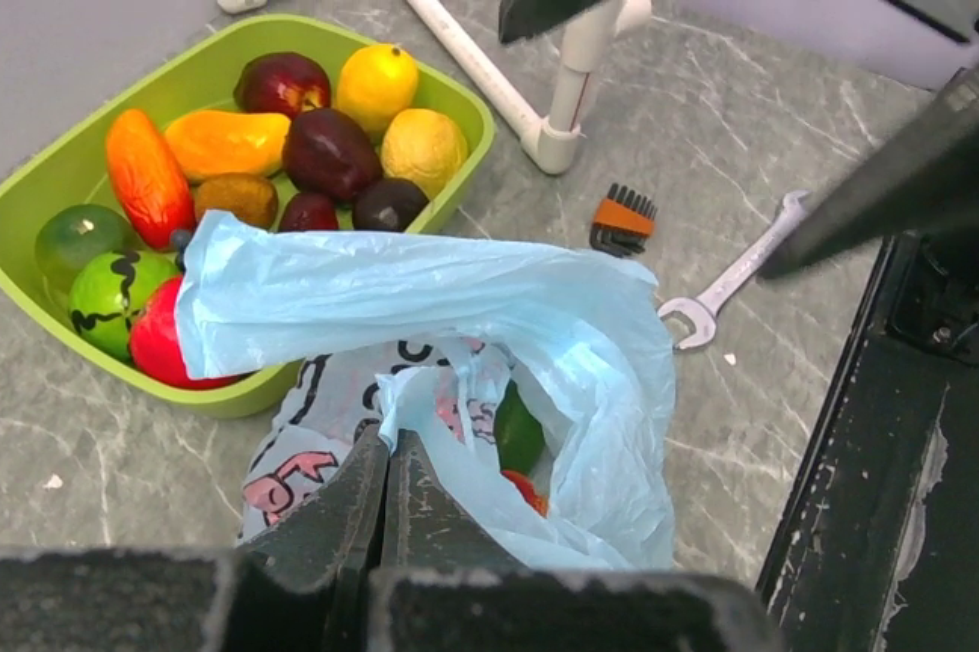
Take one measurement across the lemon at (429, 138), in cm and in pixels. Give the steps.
Real size ≈ 6.0 cm
Endpoints: (407, 178), (442, 115)
Apparent size = √((442 - 407)² + (178 - 115)²) = 72 px
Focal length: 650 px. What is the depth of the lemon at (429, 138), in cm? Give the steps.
Distance = focal length · real size / apparent size = 650 · 6.0 / 72 = 54.2 cm
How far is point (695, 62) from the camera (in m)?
0.687
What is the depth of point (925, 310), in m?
0.511
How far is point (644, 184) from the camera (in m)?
0.595
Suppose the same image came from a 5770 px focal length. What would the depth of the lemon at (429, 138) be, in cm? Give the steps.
Distance = focal length · real size / apparent size = 5770 · 6.0 / 72 = 480.8 cm
